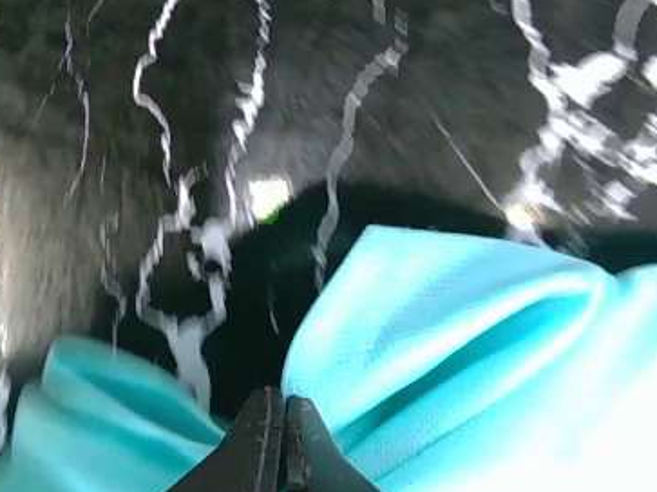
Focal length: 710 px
Would the spot at (189, 120) be more than 10 inches from the camera in this shot? (Y/N) N
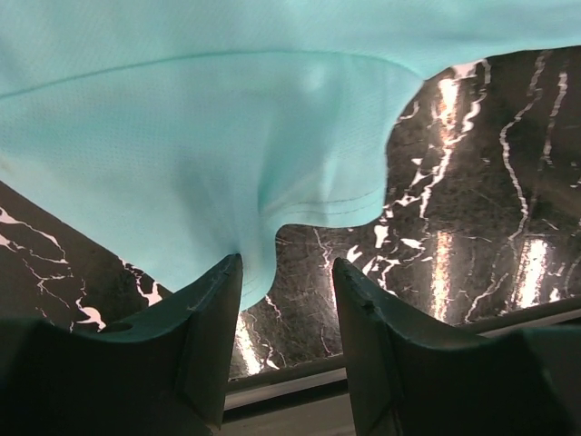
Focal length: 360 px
Would the spot at (95, 150) be more than 8.2 inches from the camera in this shot? (Y/N) N
